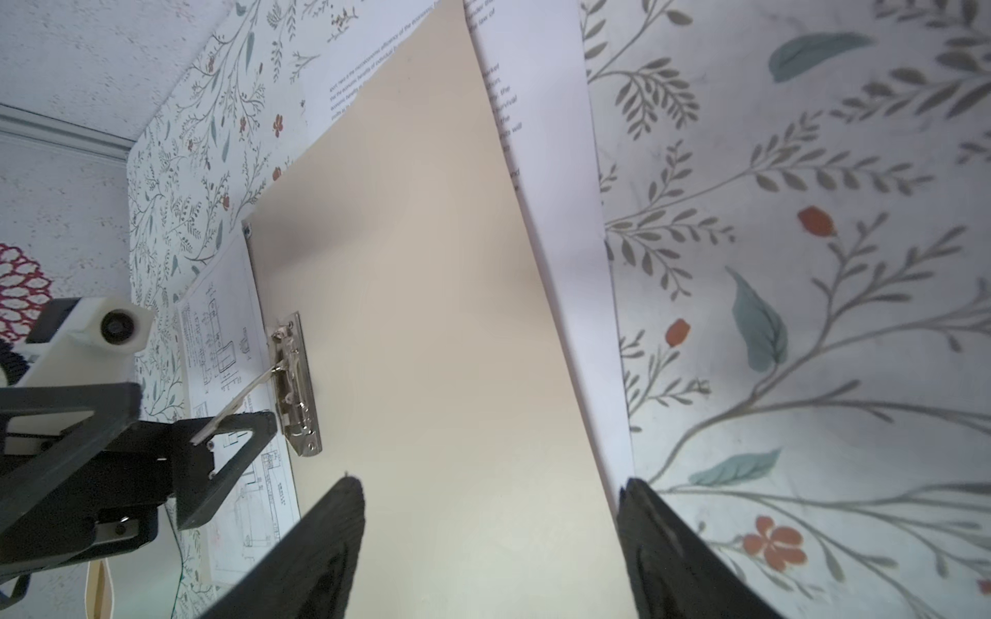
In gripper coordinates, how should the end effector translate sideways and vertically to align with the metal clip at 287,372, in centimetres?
left 16.1, down 8.5

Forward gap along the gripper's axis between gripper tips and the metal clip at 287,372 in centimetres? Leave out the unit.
16.3

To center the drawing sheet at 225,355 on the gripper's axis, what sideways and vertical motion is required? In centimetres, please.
left 26.8, down 11.7

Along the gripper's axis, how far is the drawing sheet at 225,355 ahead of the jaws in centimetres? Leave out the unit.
23.3

